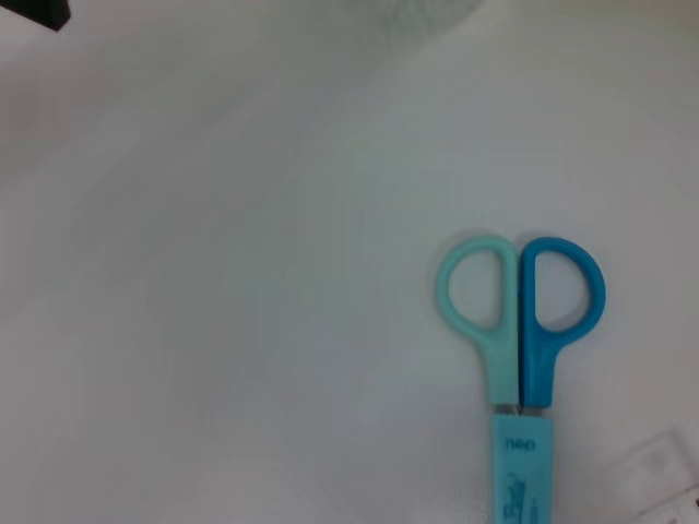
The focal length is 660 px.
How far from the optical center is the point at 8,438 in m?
0.222

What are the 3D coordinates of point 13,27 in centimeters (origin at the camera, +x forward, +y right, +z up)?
(25.9, -13.4, 9.2)

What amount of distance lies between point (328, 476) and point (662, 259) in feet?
0.415

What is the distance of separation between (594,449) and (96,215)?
0.184m

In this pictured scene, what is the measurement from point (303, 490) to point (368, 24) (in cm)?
16.4

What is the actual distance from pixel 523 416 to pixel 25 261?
17.8 cm

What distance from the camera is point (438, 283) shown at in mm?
218

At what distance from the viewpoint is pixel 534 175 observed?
22.4 cm

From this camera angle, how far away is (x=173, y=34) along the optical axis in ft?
0.823

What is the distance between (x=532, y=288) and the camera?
0.696 ft

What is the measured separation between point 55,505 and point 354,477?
0.320 feet

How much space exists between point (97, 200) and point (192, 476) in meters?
0.103

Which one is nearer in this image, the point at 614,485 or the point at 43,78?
the point at 614,485

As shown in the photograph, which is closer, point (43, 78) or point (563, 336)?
point (563, 336)

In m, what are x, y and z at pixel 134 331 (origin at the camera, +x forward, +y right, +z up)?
(0.226, -0.075, -0.023)

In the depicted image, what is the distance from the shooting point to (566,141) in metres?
0.225

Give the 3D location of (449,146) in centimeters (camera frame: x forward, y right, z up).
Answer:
(22.9, 3.2, 4.0)

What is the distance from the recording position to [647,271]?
21.2cm

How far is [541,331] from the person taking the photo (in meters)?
0.209

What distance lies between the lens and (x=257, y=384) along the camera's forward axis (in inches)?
8.55
